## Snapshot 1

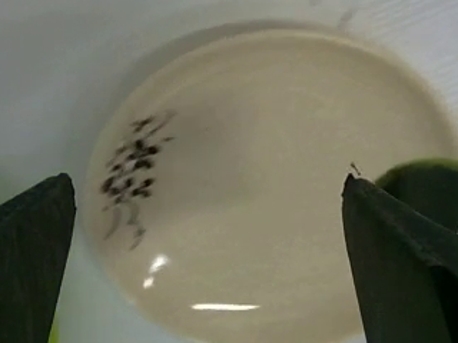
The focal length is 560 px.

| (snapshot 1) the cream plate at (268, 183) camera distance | 23.2 cm. |
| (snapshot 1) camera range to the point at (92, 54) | 20.4 cm. |
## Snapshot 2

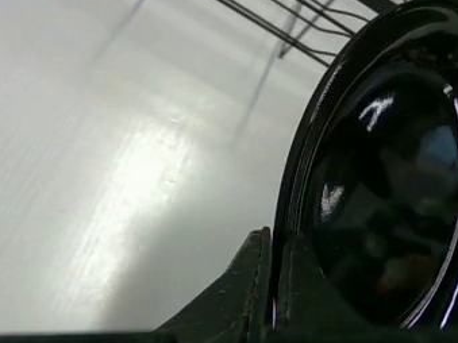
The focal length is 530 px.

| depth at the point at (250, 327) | 8.4 cm. |
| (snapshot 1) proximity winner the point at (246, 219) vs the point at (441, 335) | The point at (441, 335). |
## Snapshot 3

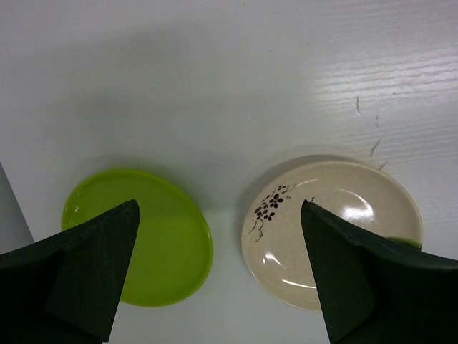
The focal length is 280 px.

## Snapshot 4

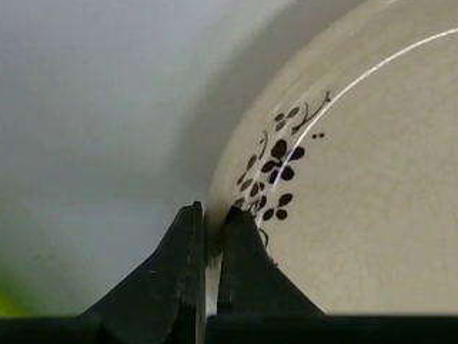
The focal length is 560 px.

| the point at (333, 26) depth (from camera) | 13.2 cm. |
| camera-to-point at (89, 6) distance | 12.8 cm. |
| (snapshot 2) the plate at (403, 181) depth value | 19.6 cm. |
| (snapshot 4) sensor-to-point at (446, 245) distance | 16.6 cm. |
